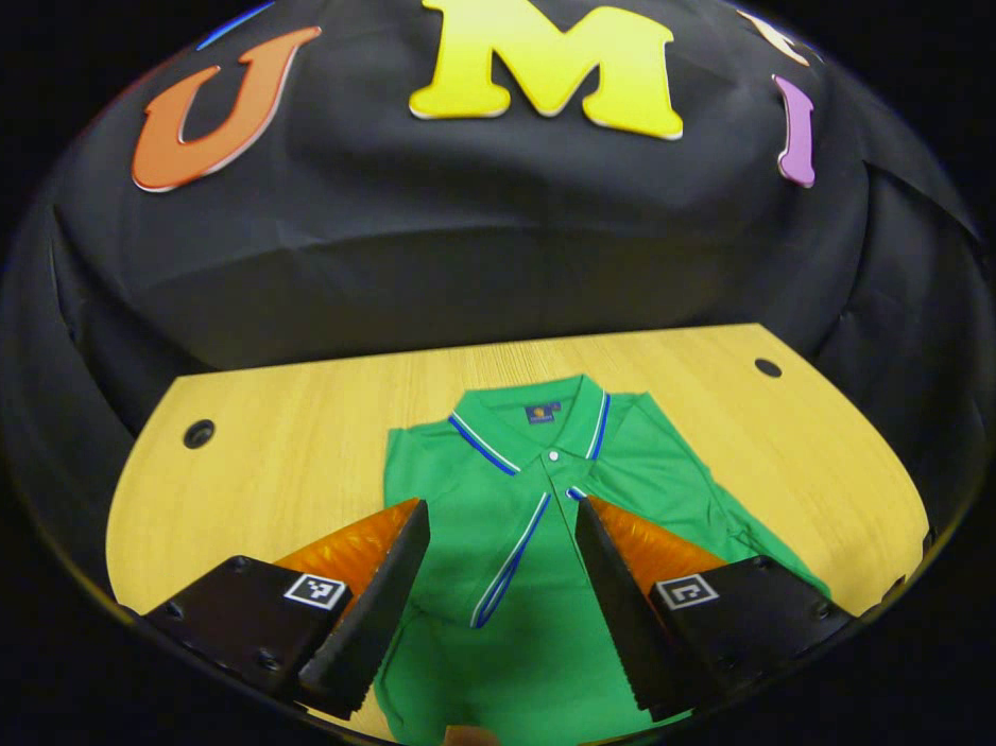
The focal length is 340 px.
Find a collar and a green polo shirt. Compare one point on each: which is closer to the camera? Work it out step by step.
Collar: at (501, 443), depth ≈ 32.6 cm
Green polo shirt: at (507, 562), depth ≈ 22.2 cm
Comparison: 22.2 < 32.6
Closer: green polo shirt
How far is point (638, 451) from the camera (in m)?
0.315
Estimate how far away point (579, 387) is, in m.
0.391
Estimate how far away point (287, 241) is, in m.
0.312
